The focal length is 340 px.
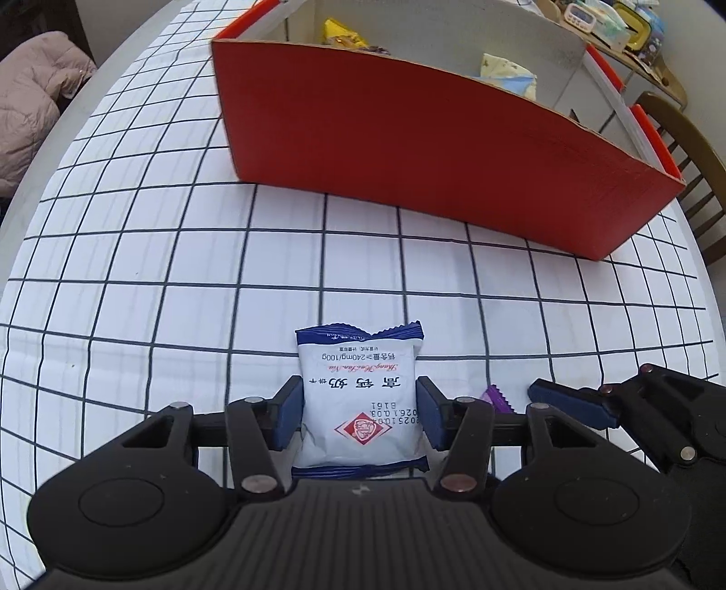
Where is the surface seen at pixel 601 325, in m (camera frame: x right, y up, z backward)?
(0.181, -0.017, -0.206)

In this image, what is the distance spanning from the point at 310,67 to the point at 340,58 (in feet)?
0.050

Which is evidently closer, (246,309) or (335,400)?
(335,400)

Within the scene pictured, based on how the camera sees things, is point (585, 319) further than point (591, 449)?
Yes

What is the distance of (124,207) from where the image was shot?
197mm

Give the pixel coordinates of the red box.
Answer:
(408, 150)

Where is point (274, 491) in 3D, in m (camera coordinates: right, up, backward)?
(-0.017, -0.037, -0.058)

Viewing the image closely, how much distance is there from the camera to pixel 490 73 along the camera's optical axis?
0.257 metres

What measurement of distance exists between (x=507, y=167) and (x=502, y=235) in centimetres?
7.0

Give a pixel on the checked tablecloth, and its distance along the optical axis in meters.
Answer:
[181, 253], 0.189 meters

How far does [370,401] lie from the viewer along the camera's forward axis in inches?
5.71

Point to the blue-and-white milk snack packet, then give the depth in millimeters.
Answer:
[360, 400], 145 millimeters

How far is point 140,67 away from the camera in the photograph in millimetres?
271

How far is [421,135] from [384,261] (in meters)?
0.079

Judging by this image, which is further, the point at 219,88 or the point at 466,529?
the point at 219,88

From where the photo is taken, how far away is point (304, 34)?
0.734 feet

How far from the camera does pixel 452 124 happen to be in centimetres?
14.3

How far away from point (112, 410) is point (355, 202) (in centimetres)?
19.9

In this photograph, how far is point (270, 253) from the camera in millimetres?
196

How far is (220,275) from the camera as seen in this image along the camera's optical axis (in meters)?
0.187
